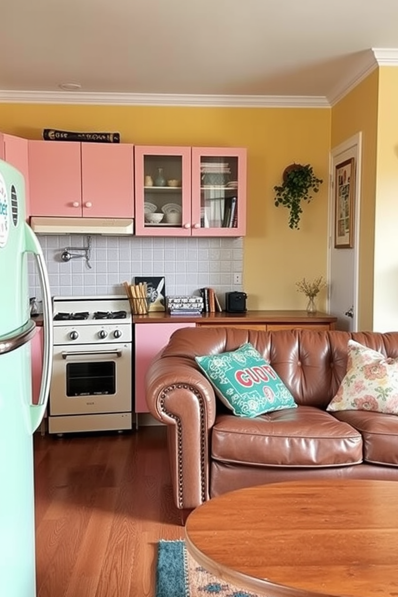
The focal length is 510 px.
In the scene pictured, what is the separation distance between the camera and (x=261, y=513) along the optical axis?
1.54 metres

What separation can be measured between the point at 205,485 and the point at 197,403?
0.40 meters

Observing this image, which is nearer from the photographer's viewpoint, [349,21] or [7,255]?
[7,255]

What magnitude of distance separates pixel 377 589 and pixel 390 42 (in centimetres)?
303

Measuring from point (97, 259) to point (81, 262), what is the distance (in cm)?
13

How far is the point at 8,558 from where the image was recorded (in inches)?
55.7

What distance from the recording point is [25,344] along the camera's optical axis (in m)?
1.57

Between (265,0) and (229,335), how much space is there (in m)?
1.81

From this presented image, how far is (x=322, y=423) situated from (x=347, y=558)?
116cm

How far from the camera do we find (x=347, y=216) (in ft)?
12.5

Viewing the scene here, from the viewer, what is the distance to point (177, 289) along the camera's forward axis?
4213mm

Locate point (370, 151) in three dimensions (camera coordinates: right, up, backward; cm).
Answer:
(115, 99, -337)

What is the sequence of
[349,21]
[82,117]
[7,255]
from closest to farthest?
[7,255]
[349,21]
[82,117]

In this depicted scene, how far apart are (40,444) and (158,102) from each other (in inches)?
109

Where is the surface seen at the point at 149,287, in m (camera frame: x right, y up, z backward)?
(-0.40, 0.09, -4.16)

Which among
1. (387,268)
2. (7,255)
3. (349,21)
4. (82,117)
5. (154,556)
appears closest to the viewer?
(7,255)

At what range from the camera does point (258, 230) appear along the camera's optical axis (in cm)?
423

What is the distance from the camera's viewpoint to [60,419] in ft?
12.0

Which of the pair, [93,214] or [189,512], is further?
[93,214]

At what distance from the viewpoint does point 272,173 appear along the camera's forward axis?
4199 millimetres

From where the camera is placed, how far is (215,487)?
2.41m

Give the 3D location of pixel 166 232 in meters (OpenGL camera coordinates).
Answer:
(-0.25, 0.51, -3.90)

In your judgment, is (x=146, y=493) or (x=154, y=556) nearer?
(x=154, y=556)
